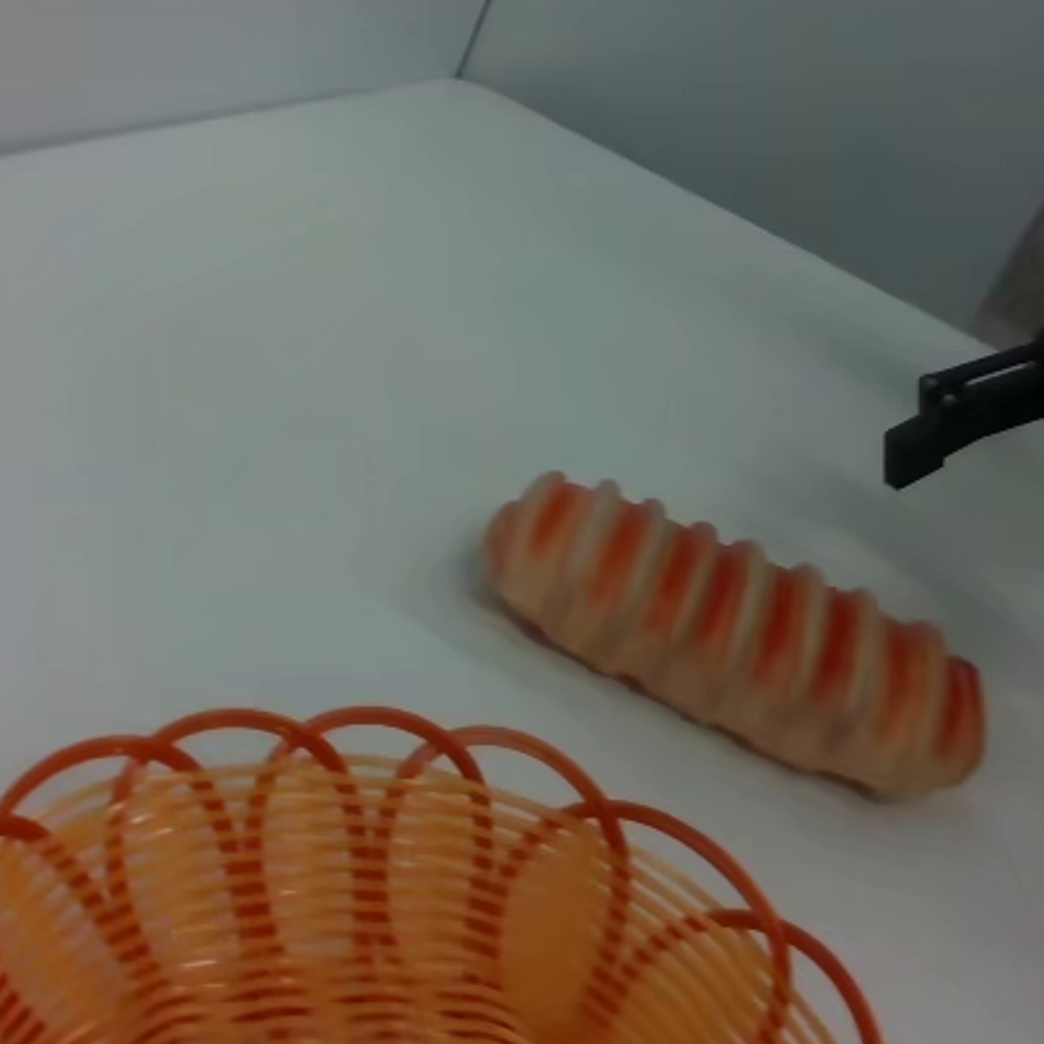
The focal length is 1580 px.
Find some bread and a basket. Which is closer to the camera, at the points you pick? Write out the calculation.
Bread: at (731, 629), depth ≈ 43.3 cm
Basket: at (367, 931), depth ≈ 32.5 cm
Compare the depths: 32.5 < 43.3
Closer to the camera: basket
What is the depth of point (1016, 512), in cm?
65.0
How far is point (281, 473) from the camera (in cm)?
49.3
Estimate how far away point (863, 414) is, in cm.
68.6
